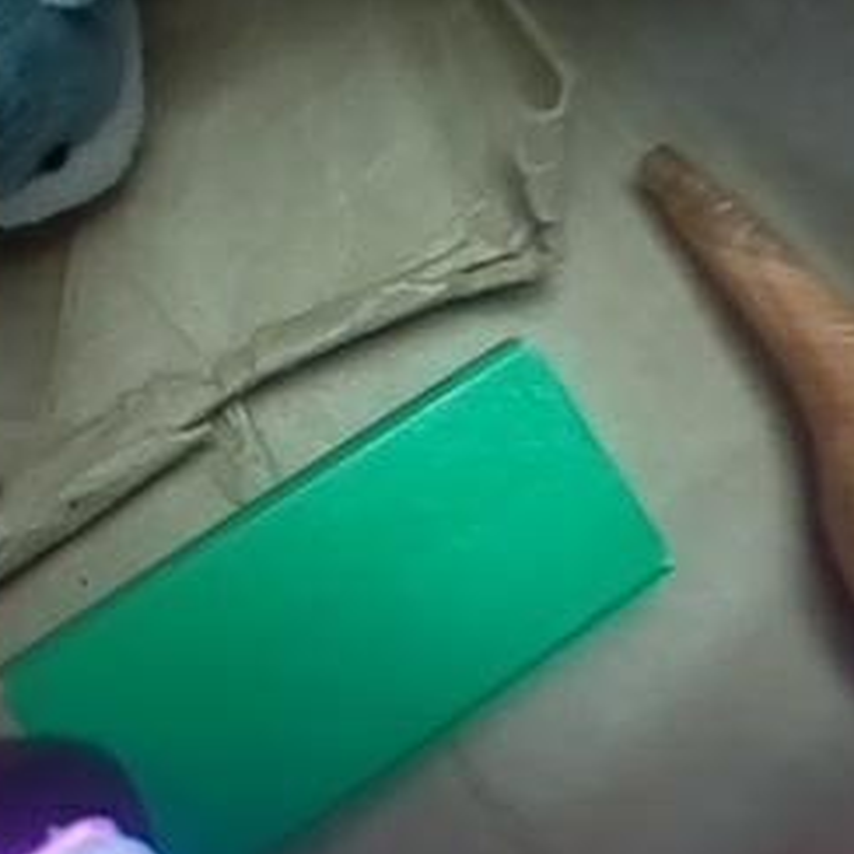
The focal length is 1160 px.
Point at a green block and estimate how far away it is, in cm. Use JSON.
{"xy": [313, 638], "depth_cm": 11.2}
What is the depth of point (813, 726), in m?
0.13
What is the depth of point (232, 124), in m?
0.13
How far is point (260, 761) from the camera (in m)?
0.11
